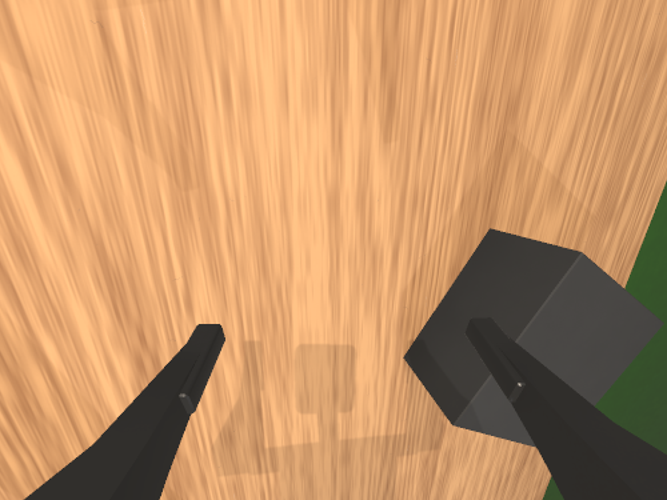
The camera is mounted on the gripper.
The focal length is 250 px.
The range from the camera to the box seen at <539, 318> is 13.9 centimeters.
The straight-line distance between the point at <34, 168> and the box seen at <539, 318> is 26.4 centimeters.
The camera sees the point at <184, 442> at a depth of 17.9 centimeters.
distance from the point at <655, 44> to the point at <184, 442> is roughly 43.6 centimeters
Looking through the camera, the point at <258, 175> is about 14.0 centimeters away.
